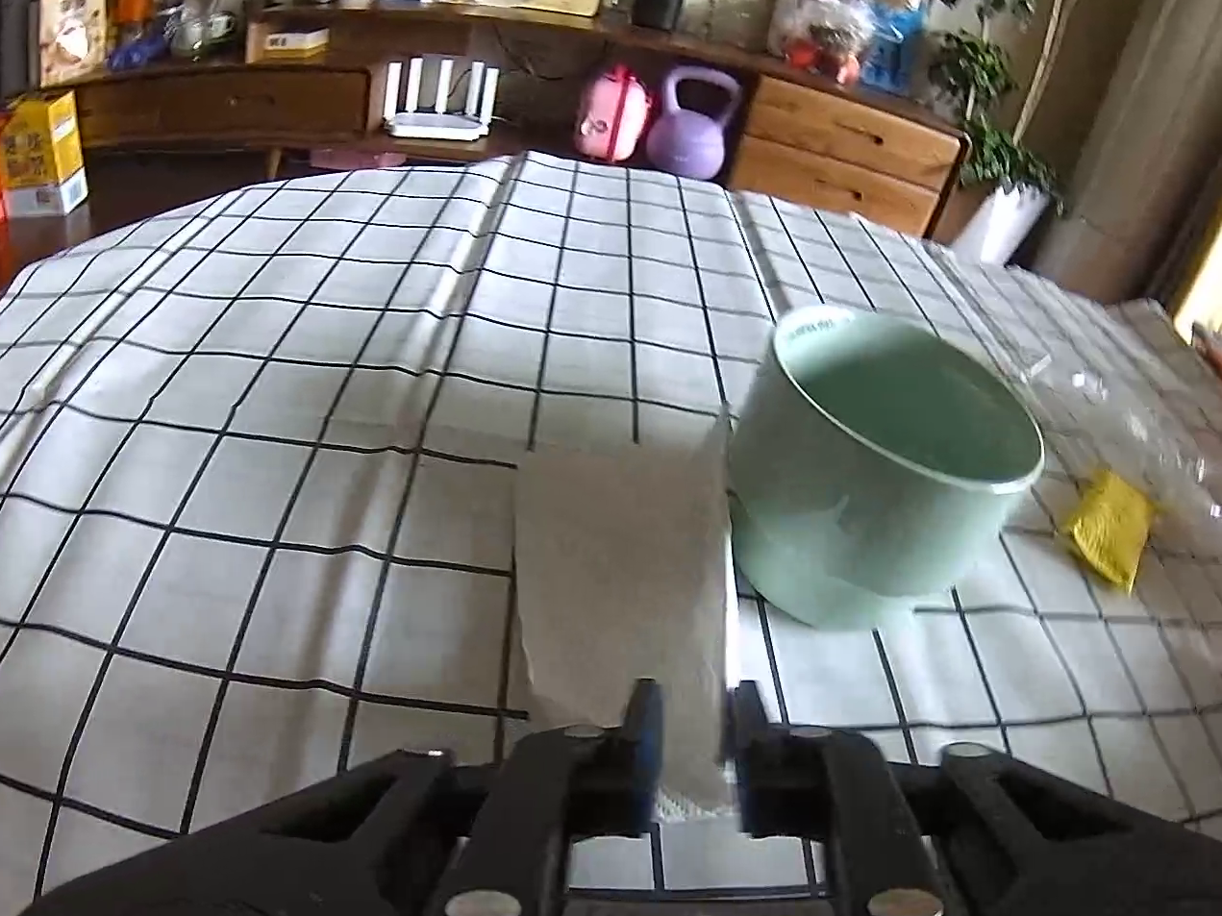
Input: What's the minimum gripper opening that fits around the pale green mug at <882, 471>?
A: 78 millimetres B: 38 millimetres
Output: A
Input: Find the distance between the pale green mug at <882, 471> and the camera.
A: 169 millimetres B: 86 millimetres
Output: A
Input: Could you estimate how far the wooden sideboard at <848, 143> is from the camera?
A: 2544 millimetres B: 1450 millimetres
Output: B
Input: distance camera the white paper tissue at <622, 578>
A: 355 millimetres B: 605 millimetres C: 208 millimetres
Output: C
